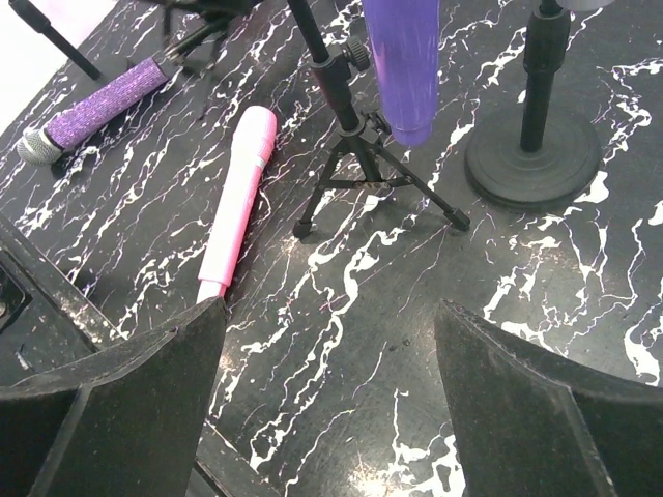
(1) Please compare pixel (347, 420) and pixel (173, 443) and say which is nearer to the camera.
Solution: pixel (173, 443)
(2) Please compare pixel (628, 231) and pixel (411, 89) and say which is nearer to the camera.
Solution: pixel (411, 89)
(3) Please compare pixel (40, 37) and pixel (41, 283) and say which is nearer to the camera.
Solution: pixel (41, 283)
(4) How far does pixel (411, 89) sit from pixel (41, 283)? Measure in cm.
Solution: 53.3 cm
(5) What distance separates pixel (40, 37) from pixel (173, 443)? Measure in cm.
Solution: 88.2 cm
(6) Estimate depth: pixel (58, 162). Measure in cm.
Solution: 60.6 cm
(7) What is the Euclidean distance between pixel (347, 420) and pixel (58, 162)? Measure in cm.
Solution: 57.7 cm
